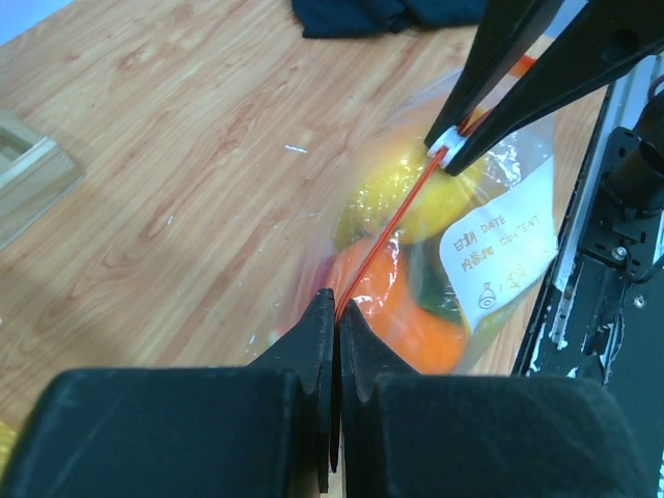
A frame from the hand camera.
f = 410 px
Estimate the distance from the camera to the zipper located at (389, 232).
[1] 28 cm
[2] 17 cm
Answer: 2
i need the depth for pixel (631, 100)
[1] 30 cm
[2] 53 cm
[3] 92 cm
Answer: 2
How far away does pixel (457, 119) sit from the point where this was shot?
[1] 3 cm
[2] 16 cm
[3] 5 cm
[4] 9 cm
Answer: 2
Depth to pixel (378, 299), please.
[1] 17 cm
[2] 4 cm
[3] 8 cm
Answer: 1
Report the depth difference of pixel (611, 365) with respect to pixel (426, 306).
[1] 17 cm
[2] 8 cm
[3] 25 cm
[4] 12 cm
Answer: 1
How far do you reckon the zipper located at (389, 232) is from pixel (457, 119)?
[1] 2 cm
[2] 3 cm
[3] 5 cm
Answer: 3
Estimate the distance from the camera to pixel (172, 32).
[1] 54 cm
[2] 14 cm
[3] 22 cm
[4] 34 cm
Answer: 1
